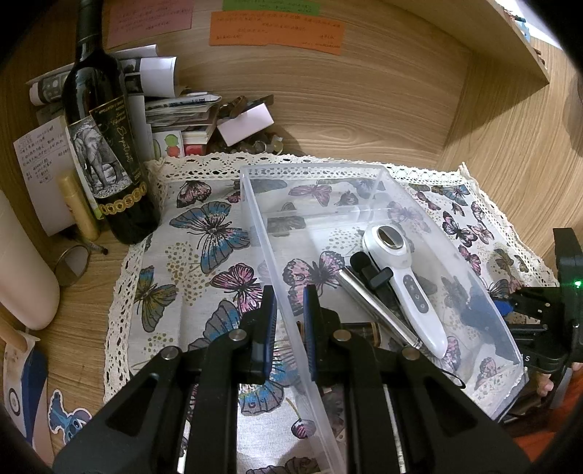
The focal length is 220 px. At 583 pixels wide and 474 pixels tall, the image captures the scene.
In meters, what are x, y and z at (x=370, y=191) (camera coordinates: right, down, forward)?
(0.092, -0.052, 0.249)

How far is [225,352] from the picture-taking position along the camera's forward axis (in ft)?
0.22

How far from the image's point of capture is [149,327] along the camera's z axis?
0.15 m

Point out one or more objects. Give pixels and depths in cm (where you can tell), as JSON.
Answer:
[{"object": "butterfly-print cloth", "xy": [204, 237], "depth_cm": 22.5}, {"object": "wood-panel wall", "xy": [346, 102], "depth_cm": 33.8}, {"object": "wooden desk", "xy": [73, 328]}, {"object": "clear plastic bin", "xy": [364, 171]}, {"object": "silver rod", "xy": [375, 306], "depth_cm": 17.6}, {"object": "dark wine bottle", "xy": [105, 145]}]

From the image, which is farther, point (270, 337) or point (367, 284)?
point (367, 284)

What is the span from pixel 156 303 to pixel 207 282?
0.05 metres

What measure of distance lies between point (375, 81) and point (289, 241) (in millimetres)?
330

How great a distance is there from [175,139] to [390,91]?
375 millimetres

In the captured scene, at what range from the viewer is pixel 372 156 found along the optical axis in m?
0.43

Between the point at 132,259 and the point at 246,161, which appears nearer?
the point at 132,259

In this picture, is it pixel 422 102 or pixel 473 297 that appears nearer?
pixel 473 297

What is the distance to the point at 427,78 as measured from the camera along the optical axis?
0.999ft

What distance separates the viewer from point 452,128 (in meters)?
0.39

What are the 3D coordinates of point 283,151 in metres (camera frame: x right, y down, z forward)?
(-0.015, -0.150, 0.382)

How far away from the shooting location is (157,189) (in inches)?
9.84

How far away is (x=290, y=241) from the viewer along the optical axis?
23.8cm

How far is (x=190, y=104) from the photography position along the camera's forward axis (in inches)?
8.11

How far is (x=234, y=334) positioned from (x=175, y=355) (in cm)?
2.5
